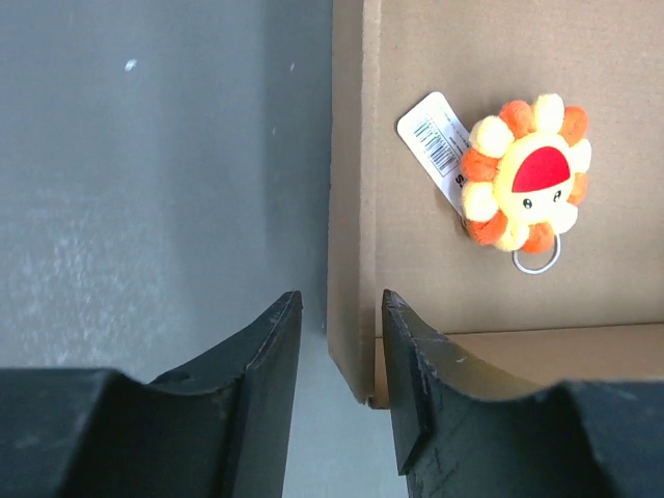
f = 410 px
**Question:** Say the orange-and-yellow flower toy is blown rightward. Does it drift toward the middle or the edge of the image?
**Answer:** the edge

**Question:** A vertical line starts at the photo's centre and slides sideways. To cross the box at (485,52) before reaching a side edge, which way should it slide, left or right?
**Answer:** right

